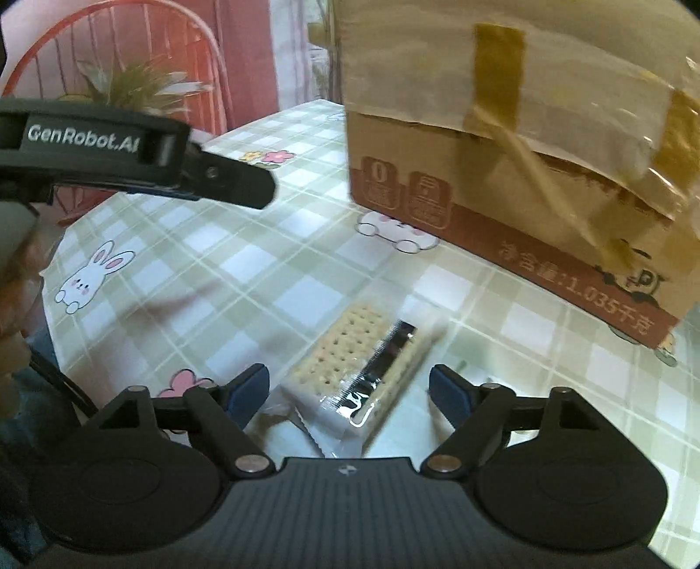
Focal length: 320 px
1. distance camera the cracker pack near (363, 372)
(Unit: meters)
~0.147m.
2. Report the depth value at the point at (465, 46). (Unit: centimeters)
~13.4cm.
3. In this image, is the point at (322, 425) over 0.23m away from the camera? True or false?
False.
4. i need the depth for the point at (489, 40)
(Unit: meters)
~0.122m.
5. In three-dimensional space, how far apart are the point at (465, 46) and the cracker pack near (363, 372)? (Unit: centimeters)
~18.2cm.
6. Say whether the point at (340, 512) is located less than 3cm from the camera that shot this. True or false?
False.
